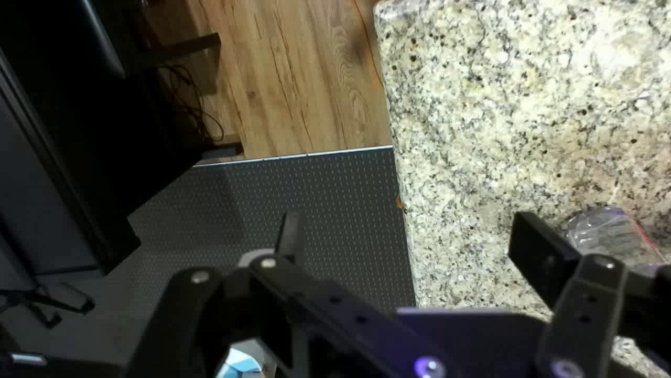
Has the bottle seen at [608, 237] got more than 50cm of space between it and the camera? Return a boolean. False
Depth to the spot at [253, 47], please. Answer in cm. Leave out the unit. 134.1
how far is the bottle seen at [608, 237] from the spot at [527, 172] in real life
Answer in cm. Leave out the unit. 10.2
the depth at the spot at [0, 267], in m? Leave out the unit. 0.968
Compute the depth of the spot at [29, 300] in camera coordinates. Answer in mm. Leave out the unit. 2375
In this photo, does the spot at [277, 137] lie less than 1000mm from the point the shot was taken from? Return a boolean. False
